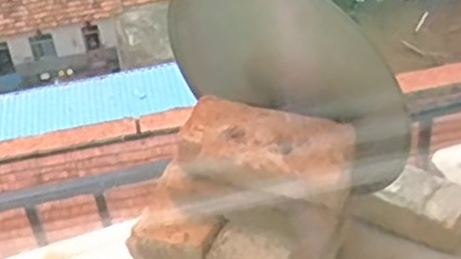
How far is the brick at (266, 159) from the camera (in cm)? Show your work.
Endpoints: (178, 134), (352, 168)
Physical size ≈ 25.1 cm
Size in the image = √((352 - 178)² + (168 - 134)²) = 177 px
Focal length ≈ 710 px
Depth = focal length · physical size / size in the image = 710 · 25.1 / 177 = 100.7 cm
